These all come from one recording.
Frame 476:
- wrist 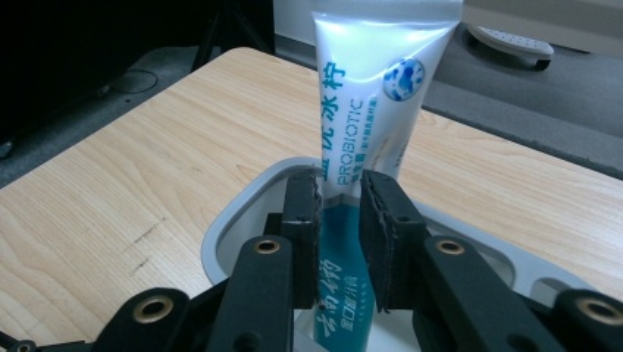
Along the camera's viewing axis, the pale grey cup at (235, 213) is 138 mm out.
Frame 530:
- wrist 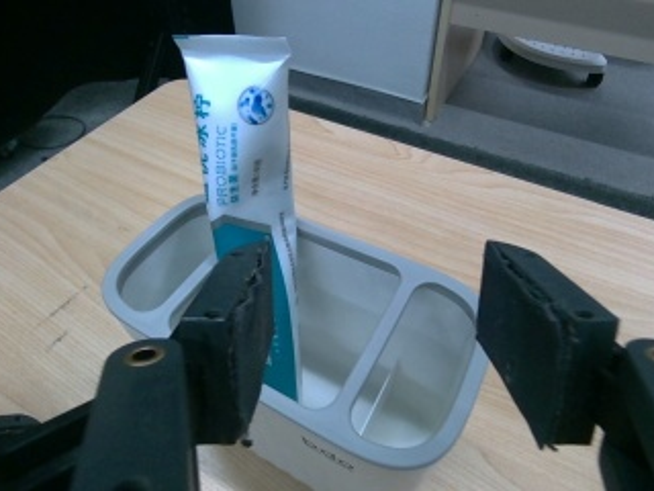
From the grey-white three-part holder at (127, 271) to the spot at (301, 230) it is 75 mm.
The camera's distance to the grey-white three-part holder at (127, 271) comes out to 190 mm.
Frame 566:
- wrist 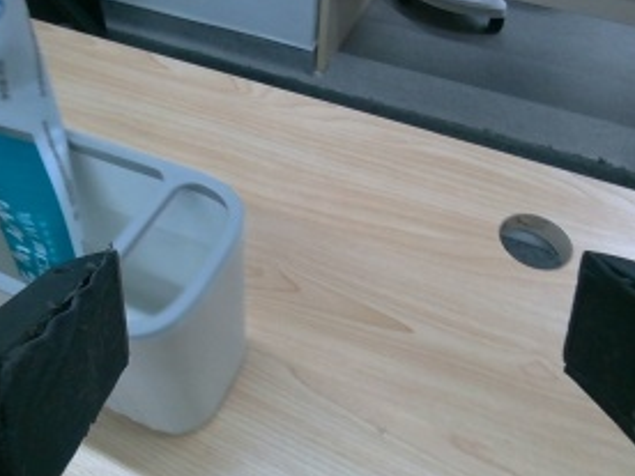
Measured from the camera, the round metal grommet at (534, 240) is 365 mm away.
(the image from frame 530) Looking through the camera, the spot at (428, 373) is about 204 mm away.
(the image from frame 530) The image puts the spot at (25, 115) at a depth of 1341 mm.
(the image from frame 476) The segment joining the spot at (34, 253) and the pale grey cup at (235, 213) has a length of 218 mm.
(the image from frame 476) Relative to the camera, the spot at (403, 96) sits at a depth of 79 mm.
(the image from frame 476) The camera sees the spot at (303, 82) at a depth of 399 mm.
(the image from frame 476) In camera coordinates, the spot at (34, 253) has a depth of 248 mm.
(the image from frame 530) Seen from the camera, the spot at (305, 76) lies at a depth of 1564 mm.
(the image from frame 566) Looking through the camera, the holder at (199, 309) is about 176 mm away.
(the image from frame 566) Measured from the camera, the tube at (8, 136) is 192 mm away.
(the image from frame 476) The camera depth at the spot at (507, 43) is 1457 mm.
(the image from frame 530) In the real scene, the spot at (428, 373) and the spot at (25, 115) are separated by 1543 mm, point to point.
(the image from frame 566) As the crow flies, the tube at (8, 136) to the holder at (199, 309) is 104 mm.
